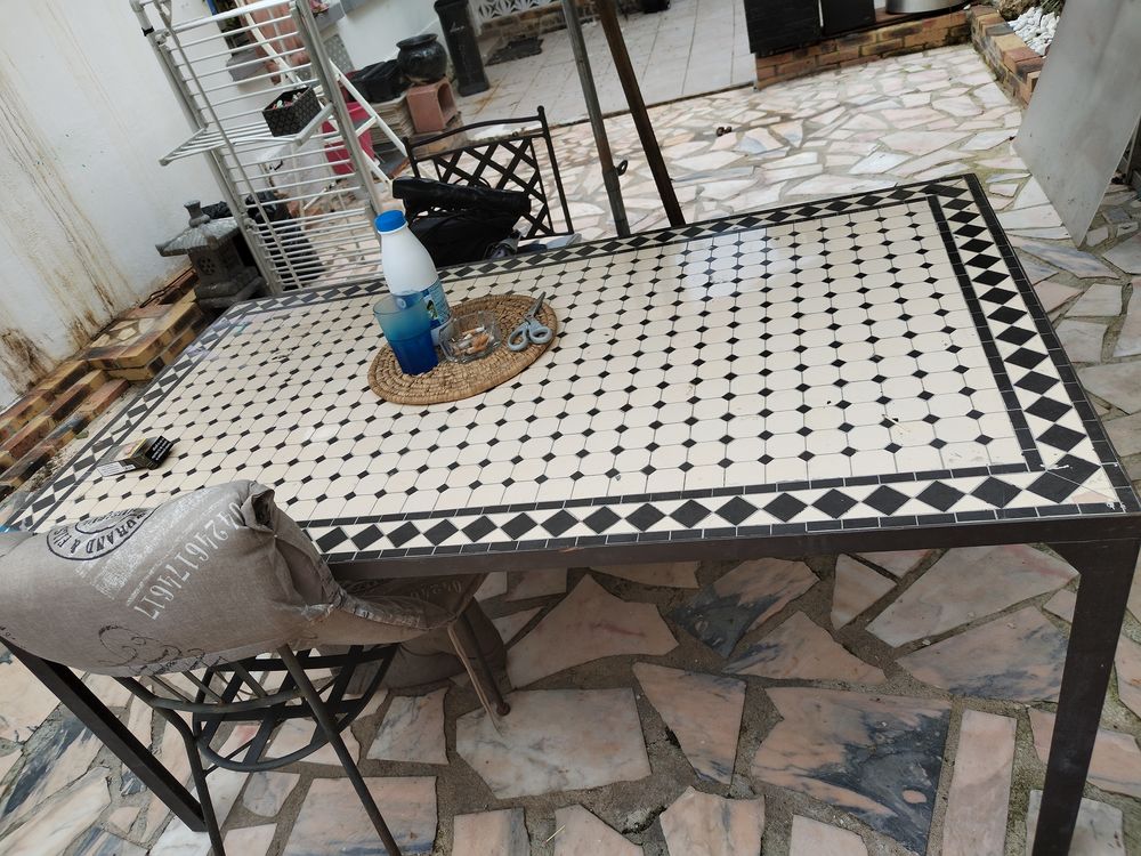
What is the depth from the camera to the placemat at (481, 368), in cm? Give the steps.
Edge pixels: (376, 395), (552, 307)
Physical size across the view: about 34.5 cm
Size in the image = sqrt((552 - 376)^2 + (395 - 307)^2) = 197 px
Focal length: about 860 px
Depth = focal length * physical size / size in the image = 860 * 34.5 / 197 = 150.6 cm
